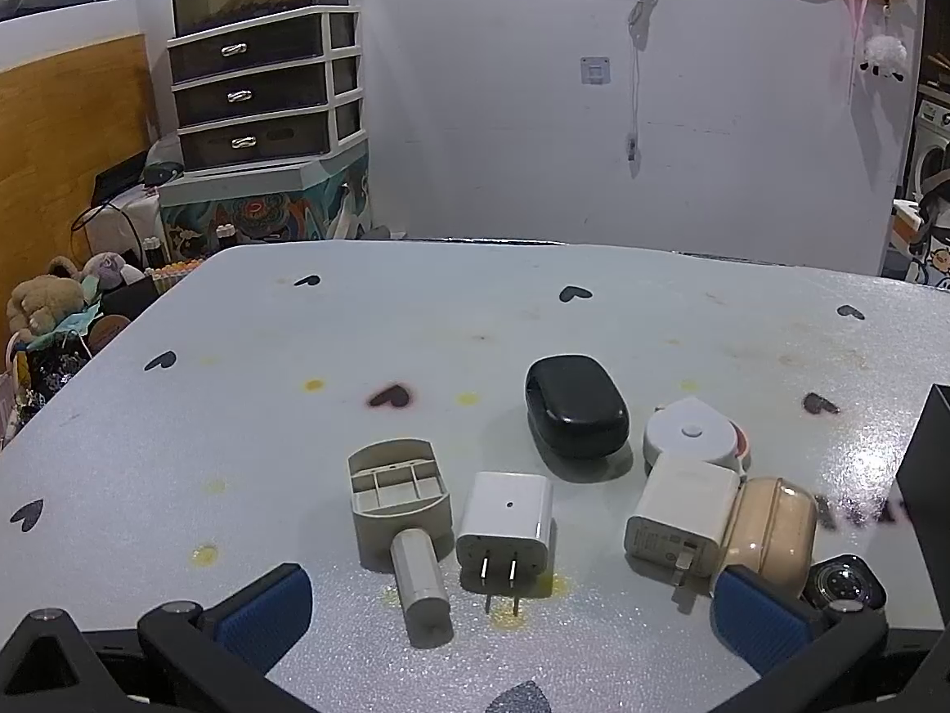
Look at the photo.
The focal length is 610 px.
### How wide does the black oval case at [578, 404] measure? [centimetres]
5.3 centimetres.

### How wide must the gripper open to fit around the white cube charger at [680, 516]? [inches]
1.7 inches.

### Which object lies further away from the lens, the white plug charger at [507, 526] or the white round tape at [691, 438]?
The white round tape.

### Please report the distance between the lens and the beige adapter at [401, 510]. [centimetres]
28.5 centimetres.

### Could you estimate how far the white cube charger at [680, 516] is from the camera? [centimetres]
26.8 centimetres.

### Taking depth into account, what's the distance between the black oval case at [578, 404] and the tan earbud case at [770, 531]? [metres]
0.131 metres.

